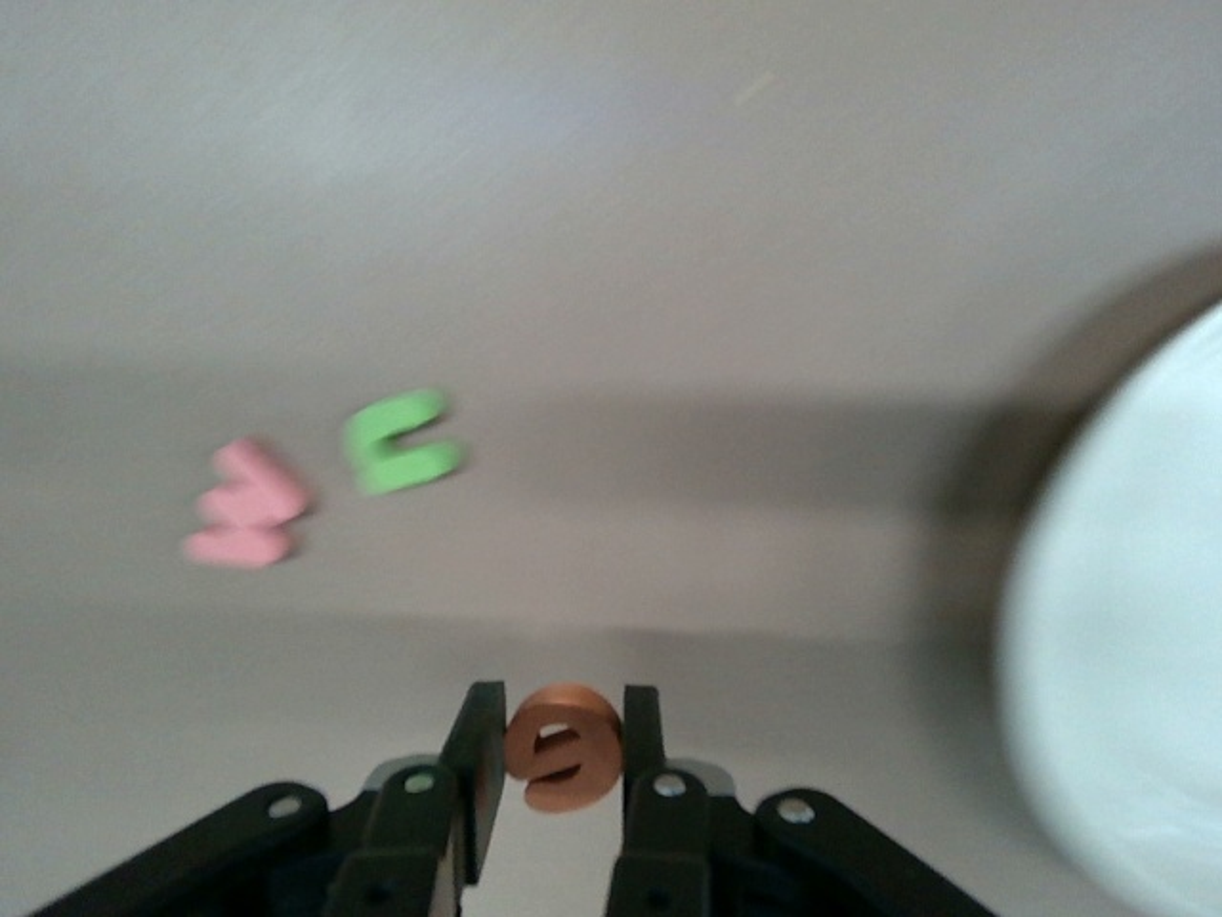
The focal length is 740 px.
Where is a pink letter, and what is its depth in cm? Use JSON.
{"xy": [245, 507], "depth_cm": 19.9}
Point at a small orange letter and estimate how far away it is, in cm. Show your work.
Location: (564, 746)
Opposite edges: (564, 682), (564, 812)
Size in the image = 812 - 682 = 130 px
Real size ≈ 2.8 cm
Distance = focal length × real size / size in the image = 740 × 2.8 / 130 = 15.9 cm
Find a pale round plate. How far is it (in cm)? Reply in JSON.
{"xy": [1127, 650], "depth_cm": 20.1}
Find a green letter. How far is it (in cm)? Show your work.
Location: (371, 447)
Opposite edges: (387, 398), (416, 486)
Size in the image = √((416 - 387)² + (486 - 398)²) = 93 px
Real size ≈ 2.5 cm
Distance = focal length × real size / size in the image = 740 × 2.5 / 93 = 19.9 cm
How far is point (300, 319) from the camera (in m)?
0.194
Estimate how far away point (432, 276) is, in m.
0.191
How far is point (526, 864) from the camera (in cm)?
23.2
